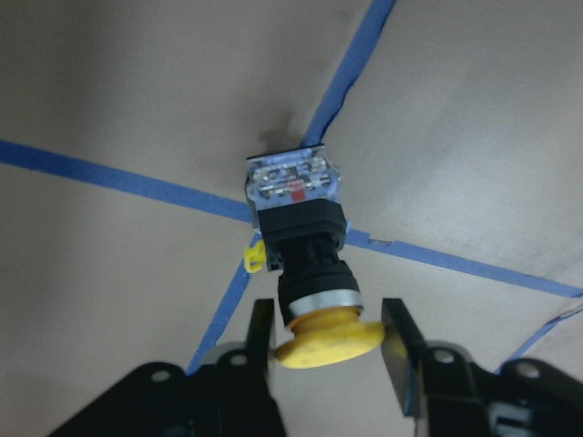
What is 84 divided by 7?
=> Twelve
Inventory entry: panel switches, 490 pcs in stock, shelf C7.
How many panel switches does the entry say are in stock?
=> The entry says 490 pcs are in stock.
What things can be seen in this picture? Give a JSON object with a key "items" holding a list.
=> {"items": ["black gripper fingers", "push button switch with a yellow cap", "blue tape lines", "grey surface"]}
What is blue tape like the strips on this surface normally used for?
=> Masking or marking out areas
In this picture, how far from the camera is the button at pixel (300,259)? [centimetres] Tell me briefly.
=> In this image, the depth of the button at pixel (300,259) is roughly 15.0 centimeters.
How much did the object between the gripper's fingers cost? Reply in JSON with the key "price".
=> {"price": "can't tell from the photo"}
